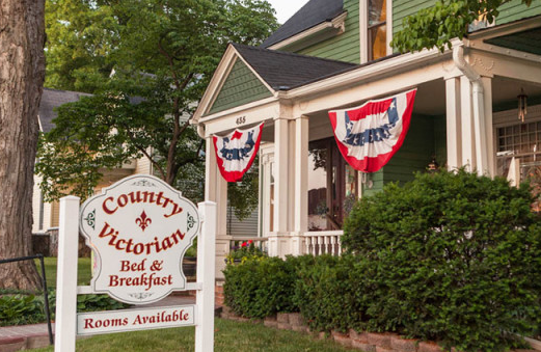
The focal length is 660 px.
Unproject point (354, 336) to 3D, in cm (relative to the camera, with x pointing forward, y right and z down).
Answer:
(709, 91, 173)

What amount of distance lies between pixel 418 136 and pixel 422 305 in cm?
601

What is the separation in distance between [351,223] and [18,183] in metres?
5.56

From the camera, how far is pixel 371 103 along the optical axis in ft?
30.0

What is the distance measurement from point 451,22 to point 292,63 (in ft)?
18.2

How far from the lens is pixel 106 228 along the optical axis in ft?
14.6

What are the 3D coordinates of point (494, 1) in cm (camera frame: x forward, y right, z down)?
(687, 242, -188)

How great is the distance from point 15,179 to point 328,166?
581cm

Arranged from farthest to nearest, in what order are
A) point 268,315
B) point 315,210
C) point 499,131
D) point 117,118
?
point 117,118 > point 315,210 > point 499,131 > point 268,315

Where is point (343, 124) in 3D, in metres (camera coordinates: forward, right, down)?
(9.63, 1.07, -0.77)

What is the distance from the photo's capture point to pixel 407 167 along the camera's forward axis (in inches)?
465

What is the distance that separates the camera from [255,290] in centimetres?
915

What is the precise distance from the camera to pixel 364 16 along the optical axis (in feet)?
42.3

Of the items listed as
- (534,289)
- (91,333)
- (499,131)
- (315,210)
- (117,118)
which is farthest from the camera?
(117,118)

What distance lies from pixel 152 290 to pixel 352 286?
9.76ft

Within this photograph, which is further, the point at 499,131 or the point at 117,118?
the point at 117,118

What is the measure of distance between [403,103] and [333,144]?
4.40 metres

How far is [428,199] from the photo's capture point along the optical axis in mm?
6347

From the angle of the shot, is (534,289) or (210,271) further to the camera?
(534,289)

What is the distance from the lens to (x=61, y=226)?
4.32m

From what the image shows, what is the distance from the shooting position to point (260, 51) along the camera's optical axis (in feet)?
39.6

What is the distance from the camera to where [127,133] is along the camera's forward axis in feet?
61.4
